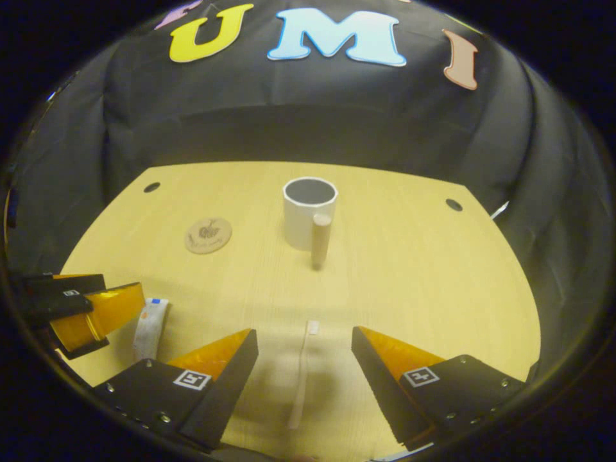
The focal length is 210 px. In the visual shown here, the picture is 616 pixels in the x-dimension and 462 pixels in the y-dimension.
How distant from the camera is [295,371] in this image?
0.197 meters

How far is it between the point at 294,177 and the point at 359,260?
1.033 feet

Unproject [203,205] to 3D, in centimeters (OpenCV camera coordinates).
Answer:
(-24.2, -6.8, 43.0)

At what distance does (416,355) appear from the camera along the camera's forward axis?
87 mm

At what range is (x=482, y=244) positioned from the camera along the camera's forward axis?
370mm

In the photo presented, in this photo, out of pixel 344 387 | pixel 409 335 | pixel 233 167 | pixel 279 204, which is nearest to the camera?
pixel 344 387

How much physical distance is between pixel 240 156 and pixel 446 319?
0.687 meters

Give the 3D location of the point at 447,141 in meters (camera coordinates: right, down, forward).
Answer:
(0.434, -0.320, 0.476)

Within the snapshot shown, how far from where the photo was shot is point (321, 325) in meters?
0.251

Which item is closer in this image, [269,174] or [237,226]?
[237,226]

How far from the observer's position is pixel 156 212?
407mm

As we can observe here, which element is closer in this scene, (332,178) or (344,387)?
(344,387)

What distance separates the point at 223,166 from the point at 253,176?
13.7 cm

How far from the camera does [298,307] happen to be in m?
0.269

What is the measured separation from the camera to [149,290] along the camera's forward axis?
25.7 cm

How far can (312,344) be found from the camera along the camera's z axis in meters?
0.229

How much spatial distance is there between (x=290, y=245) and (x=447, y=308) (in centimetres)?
30.2
